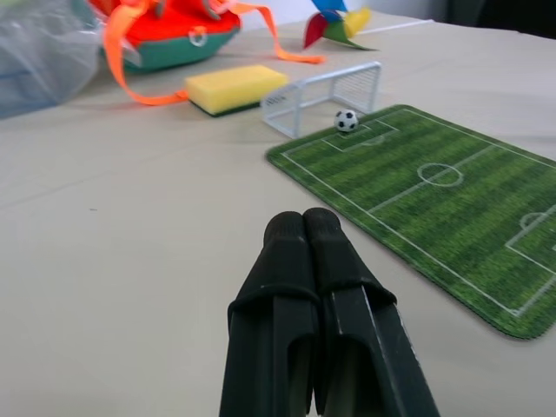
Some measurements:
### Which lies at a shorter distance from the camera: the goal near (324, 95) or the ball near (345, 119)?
ball

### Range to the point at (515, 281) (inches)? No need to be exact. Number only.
7

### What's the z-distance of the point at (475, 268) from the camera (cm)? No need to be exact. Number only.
19

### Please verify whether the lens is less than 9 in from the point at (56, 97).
No.

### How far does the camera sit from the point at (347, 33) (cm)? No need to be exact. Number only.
59

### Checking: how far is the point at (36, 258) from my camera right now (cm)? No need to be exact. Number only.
21

